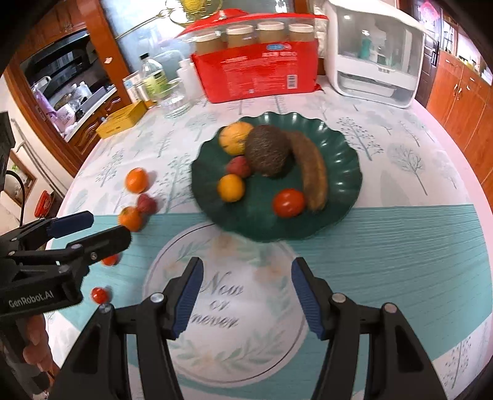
[request] what's the real distance the green scalloped plate at (x=345, y=172) to the tomato at (x=289, y=202)
Use inches. Answer in a sentence.
[reply] It comes to 3.8 inches.
[request] How wide does the hand have to open to take the small red apple at (x=238, y=166)? Use inches. Tell me briefly.
[reply] Around 1.2 inches, I'd say.
[request] Is the pale printed plate at (x=231, y=343) or is the small red apple at (x=238, y=166) the farther one from the camera? Answer in a sentence.
[reply] That would be the small red apple.
[request] From the camera's point of view, is the rough brown fruit at (x=267, y=151) or the yellow citrus at (x=234, y=138) farther away? Tell me briefly.
[reply] The yellow citrus, I'd say.
